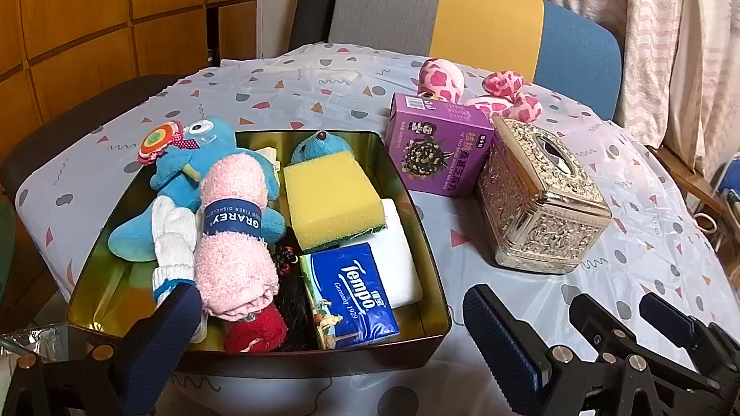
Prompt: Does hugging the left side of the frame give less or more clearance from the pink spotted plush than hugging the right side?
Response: More

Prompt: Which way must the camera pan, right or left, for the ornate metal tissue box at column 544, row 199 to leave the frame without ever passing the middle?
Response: Left

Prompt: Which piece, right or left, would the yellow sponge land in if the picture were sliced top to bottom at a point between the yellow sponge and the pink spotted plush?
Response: Left

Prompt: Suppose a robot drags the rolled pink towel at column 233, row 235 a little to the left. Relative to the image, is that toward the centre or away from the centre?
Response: Away from the centre

